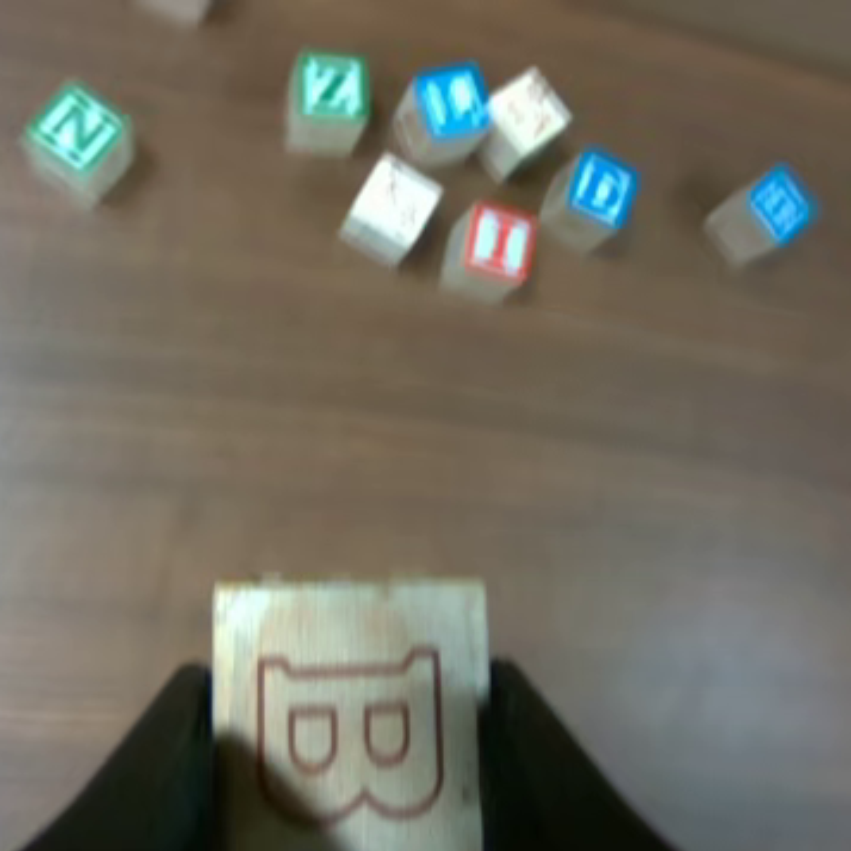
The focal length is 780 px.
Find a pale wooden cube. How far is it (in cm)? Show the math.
Position in the image: (346, 659)
Endpoints: (213, 718), (475, 718)
Size in the image = 475 - 213 = 262 px
Physical size ~ 2.8 cm
Distance = focal length * physical size / size in the image = 780 * 2.8 / 262 = 8.3 cm
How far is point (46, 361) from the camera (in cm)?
32.2
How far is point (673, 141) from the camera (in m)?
0.40
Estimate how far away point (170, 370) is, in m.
0.33
